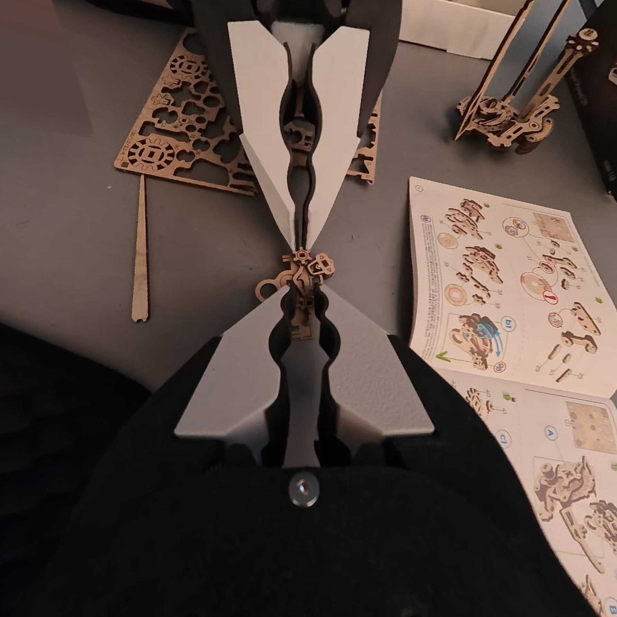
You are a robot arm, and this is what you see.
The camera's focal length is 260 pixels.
camera-to-wooden part sheet at pixel (x=187, y=133) distance (centimetres)	19
the small wooden model assembly at pixel (x=302, y=315) observed depth (centimetres)	15
the built wooden model at pixel (x=507, y=113) distance from viewpoint (centimetres)	22
camera proximity the thin wooden stick at pixel (x=140, y=254) vs the surface at (x=544, y=4)	thin wooden stick at pixel (x=140, y=254)
range the thin wooden stick at pixel (x=140, y=254) to the wooden part sheet at pixel (x=187, y=133) (centimetres)	10
distance camera to the gear at pixel (x=301, y=255) (centimetres)	16
distance from the small wooden model assembly at pixel (x=302, y=315) to the built wooden model at pixel (x=507, y=113) (centimetres)	25
